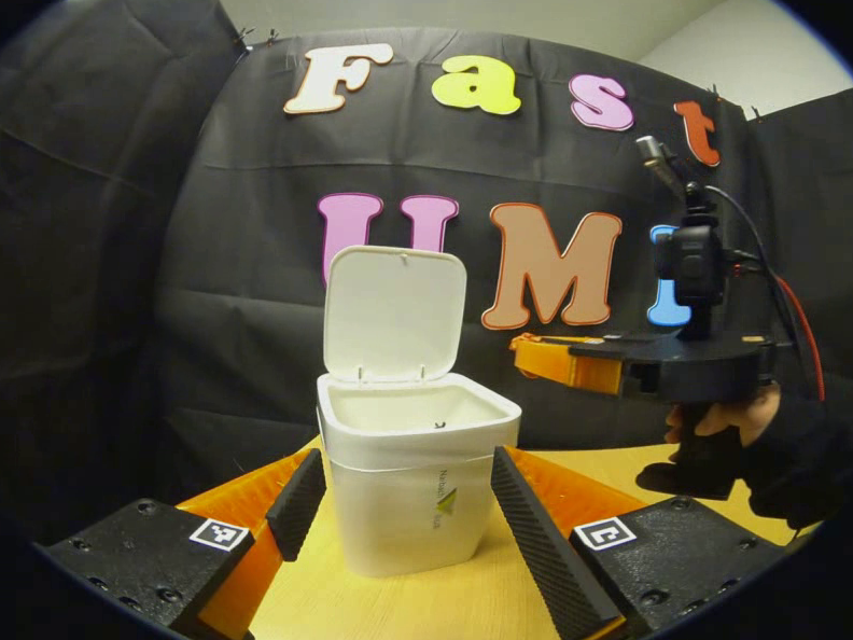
The lid seen at 395,286 is roughly 19 centimeters across.
From the lens, the lid seen at 395,286 is about 44 centimeters away.
